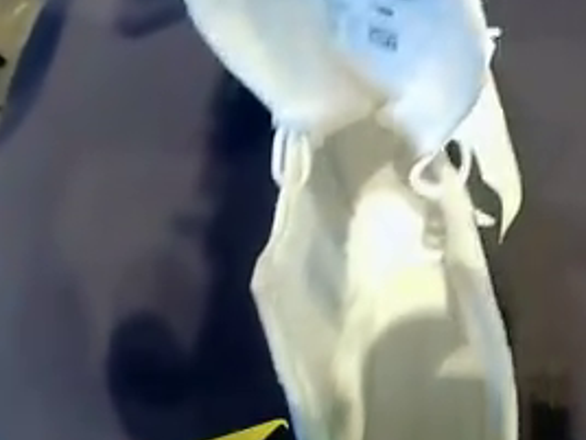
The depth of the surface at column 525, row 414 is 19.2 centimetres.
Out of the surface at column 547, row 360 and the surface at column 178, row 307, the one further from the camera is the surface at column 178, row 307.
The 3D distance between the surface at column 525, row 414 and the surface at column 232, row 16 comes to 21.4 centimetres.
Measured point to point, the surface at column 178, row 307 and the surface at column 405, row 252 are 13.9 centimetres apart.
